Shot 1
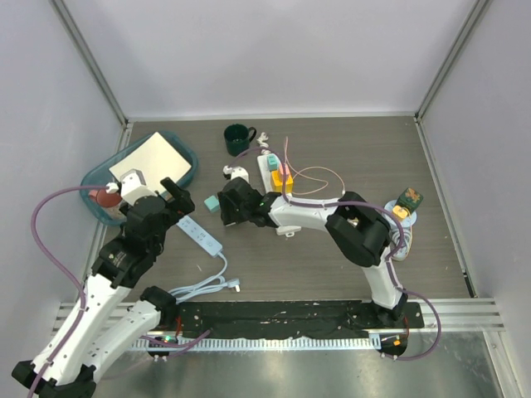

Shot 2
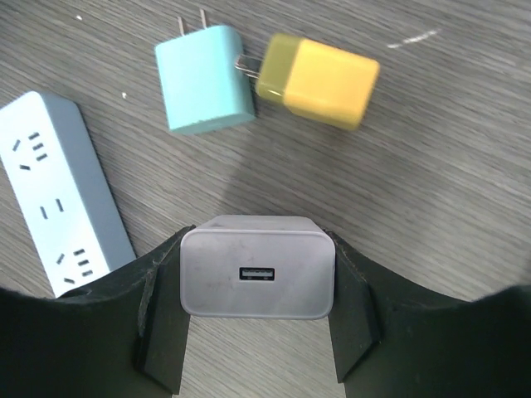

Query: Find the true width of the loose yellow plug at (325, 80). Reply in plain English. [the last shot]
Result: The loose yellow plug at (325, 80): about 0.028m.
